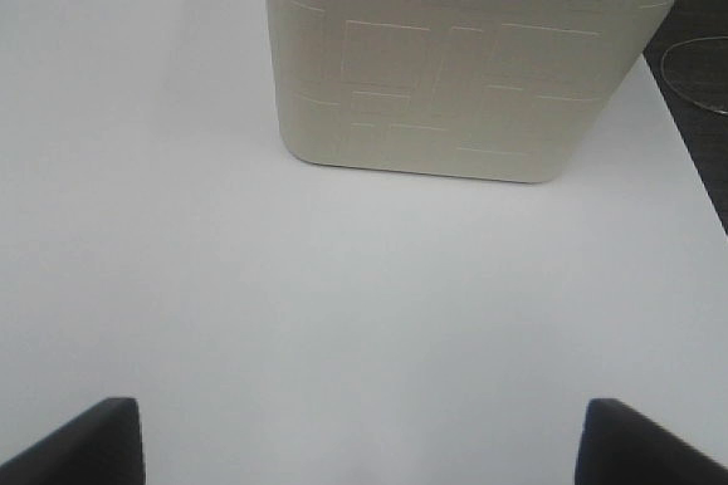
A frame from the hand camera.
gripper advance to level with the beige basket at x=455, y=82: 11 in
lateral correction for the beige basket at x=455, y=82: right
